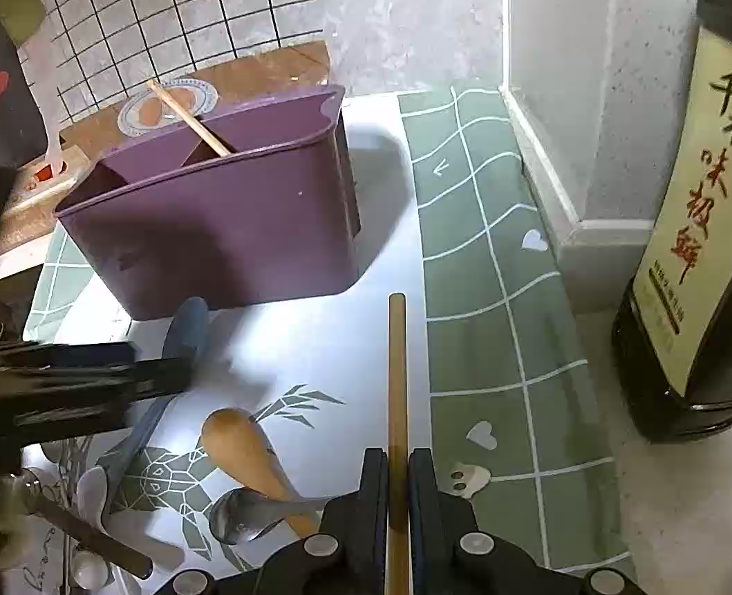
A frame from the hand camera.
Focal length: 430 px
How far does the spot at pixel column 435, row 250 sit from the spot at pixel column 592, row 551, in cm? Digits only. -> 19.6
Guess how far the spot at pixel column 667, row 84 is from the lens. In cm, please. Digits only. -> 13.3
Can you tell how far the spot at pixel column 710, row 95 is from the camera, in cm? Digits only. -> 9.2
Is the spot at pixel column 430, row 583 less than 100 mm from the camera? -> yes
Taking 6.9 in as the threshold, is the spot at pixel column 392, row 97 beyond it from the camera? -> yes
